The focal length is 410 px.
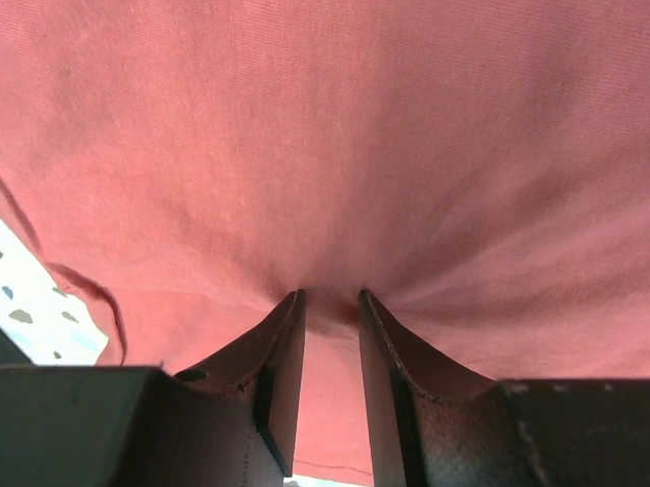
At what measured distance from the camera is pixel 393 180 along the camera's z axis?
0.382 feet

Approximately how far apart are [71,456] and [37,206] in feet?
0.541

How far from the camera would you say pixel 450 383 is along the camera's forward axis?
69 millimetres

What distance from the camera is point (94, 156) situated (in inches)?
5.51

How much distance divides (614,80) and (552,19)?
0.065ft

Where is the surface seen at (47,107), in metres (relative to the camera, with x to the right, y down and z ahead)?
(-0.089, -0.044, 0.131)

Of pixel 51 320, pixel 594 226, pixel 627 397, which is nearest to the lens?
pixel 627 397

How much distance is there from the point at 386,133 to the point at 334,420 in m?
0.158

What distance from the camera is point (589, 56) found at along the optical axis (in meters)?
0.086

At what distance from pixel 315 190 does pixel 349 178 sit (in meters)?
0.012

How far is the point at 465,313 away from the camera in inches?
5.46

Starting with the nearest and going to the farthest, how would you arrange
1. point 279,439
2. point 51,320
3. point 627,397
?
point 627,397 < point 279,439 < point 51,320

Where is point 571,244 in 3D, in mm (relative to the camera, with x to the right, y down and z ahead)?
(71, 0, 113)

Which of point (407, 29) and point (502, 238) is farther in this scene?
point (502, 238)

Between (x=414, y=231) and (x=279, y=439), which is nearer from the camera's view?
(x=279, y=439)

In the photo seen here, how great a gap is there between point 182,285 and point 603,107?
6.14 inches

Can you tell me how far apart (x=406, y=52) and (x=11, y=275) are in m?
0.227

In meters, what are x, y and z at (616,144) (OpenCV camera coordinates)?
(0.070, -0.024, 0.095)

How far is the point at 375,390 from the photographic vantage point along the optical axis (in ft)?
0.314

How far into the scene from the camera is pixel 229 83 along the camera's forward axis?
0.112m

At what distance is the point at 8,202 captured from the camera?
0.165 meters

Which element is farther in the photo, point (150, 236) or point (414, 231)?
point (150, 236)

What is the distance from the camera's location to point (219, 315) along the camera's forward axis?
181mm
